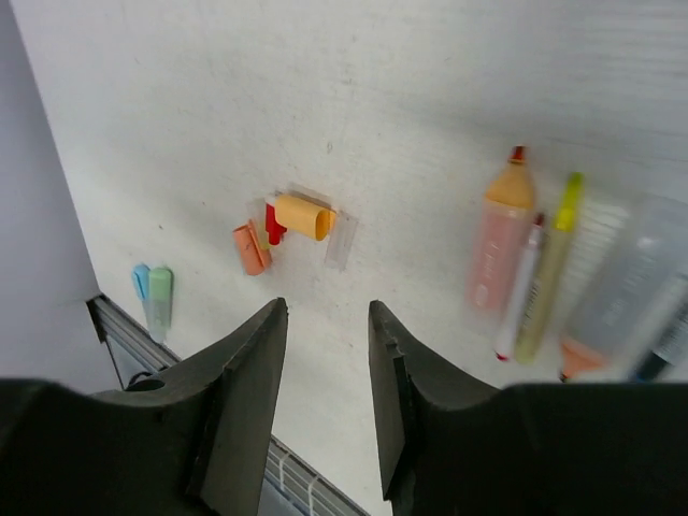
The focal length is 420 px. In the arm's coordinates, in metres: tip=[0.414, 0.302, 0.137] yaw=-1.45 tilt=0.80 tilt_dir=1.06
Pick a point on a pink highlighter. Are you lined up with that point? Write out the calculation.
Pink highlighter: at (498, 239)
Spot straight below the gripper: (467, 226)
Error right in the image ≈ 0.022 m
Error up in the image ≈ 0.002 m
Image right, in the arm's axes = (cos(yaw), sin(yaw)) = (cos(-1.45), sin(-1.45)) = (0.121, -0.993)
Image up, in the arm's axes = (-sin(yaw), cos(yaw)) = (0.993, 0.121)
Move = error right × image right + error up × image up = 0.022 × (0.121, -0.993) + 0.002 × (0.993, 0.121) = (0.005, -0.022) m
Target = tip + move = (0.414, 0.302) + (0.005, -0.022) = (0.419, 0.280) m
Length of the move = √(0.005² + (-0.022)²) = 0.023 m
Lined up (within 0.02 m)? 0.023 ≥ 0.02, so no
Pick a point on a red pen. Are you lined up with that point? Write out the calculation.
Red pen: at (521, 287)
Spot straight below the gripper: (467, 226)
Error right in the image ≈ 0.036 m
Error up in the image ≈ -0.022 m
Image right, in the arm's axes = (cos(yaw), sin(yaw)) = (cos(-1.45), sin(-1.45)) = (0.121, -0.993)
Image up, in the arm's axes = (-sin(yaw), cos(yaw)) = (0.993, 0.121)
Move = error right × image right + error up × image up = 0.036 × (0.121, -0.993) + (-0.022) × (0.993, 0.121) = (-0.017, -0.038) m
Target = tip + move = (0.414, 0.302) + (-0.017, -0.038) = (0.397, 0.264) m
Length of the move = √((-0.017)² + (-0.038)²) = 0.042 m
Lined up (within 0.02 m)? 0.042 ≥ 0.02, so no
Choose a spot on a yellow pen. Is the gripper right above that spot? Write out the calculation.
Yellow pen: at (549, 278)
Spot straight below the gripper: (467, 226)
Error right in the image ≈ 0.048 m
Error up in the image ≈ -0.013 m
Image right, in the arm's axes = (cos(yaw), sin(yaw)) = (cos(-1.45), sin(-1.45)) = (0.121, -0.993)
Image up, in the arm's axes = (-sin(yaw), cos(yaw)) = (0.993, 0.121)
Move = error right × image right + error up × image up = 0.048 × (0.121, -0.993) + (-0.013) × (0.993, 0.121) = (-0.007, -0.049) m
Target = tip + move = (0.414, 0.302) + (-0.007, -0.049) = (0.407, 0.253) m
Length of the move = √((-0.007)² + (-0.049)²) = 0.049 m
Lined up (within 0.02 m)? 0.049 ≥ 0.02, so no
